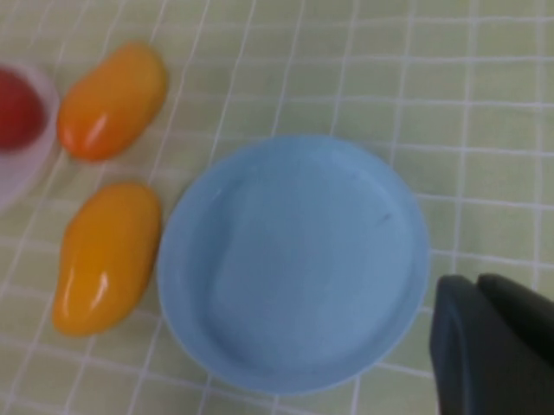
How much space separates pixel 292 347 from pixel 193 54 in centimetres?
29.6

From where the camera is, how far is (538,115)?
0.38 metres

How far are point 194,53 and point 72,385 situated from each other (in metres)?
0.31

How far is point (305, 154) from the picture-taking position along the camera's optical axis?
0.41 metres

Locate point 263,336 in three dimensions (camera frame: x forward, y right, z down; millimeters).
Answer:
(365, -8, 82)

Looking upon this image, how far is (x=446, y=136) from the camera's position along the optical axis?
395 mm

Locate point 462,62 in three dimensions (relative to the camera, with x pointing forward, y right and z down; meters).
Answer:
(0.417, 0.147, -0.123)

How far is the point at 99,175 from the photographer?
1.539 feet

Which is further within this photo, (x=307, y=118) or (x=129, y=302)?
(x=307, y=118)

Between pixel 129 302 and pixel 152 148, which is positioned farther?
pixel 152 148

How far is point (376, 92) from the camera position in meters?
0.43

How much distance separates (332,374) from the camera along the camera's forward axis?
33.6 centimetres

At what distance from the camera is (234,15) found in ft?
1.67

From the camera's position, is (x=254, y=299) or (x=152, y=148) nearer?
(x=254, y=299)

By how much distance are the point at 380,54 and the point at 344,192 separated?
131 millimetres

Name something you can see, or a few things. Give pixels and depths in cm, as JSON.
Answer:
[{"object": "blue plate", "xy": [294, 260], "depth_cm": 38.5}]

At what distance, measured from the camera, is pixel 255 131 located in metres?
0.45

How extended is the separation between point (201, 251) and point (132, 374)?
4.03 inches
